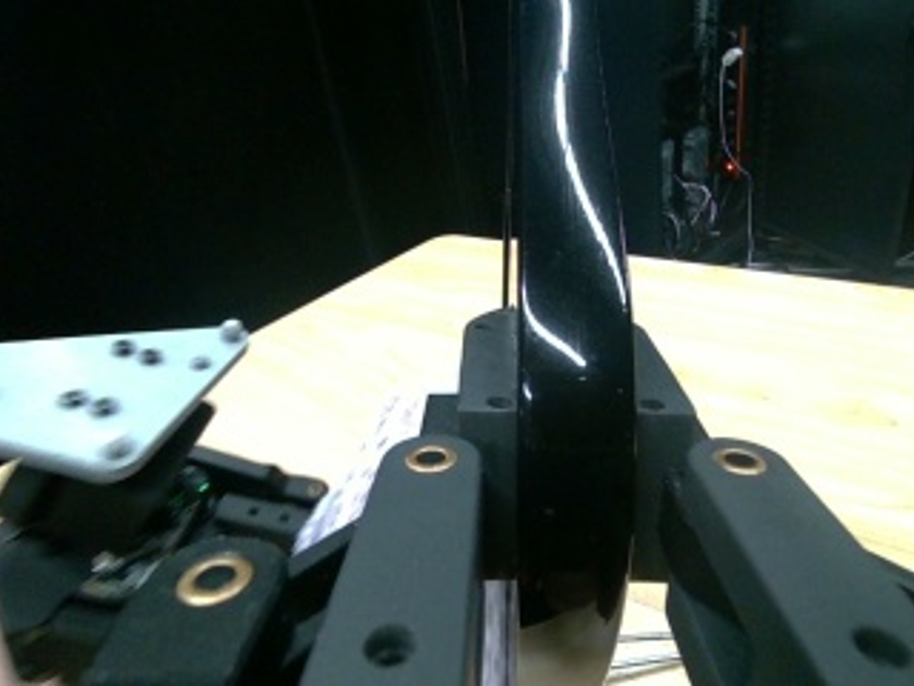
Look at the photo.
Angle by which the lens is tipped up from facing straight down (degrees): 62°
